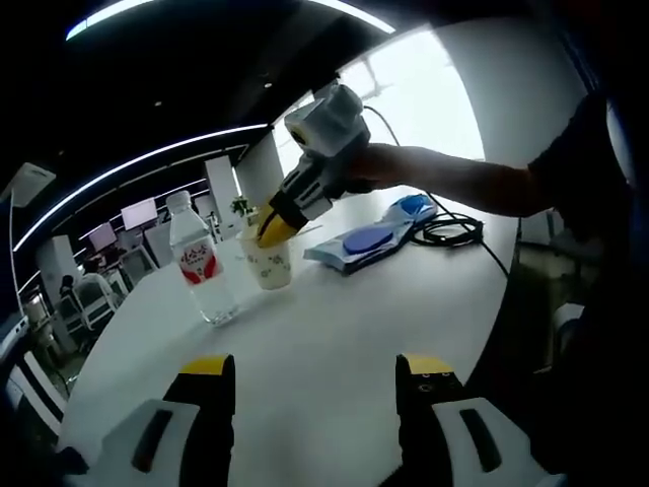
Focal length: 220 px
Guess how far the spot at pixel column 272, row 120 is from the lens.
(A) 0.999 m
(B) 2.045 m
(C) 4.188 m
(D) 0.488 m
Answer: C
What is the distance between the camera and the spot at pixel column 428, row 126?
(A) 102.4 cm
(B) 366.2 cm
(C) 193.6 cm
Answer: C
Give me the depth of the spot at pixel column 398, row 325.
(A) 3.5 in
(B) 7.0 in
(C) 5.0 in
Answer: B
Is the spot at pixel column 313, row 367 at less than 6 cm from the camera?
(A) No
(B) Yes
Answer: A
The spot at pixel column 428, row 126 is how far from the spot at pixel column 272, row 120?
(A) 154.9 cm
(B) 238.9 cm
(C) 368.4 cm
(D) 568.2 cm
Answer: C
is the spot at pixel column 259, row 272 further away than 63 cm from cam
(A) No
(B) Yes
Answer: A
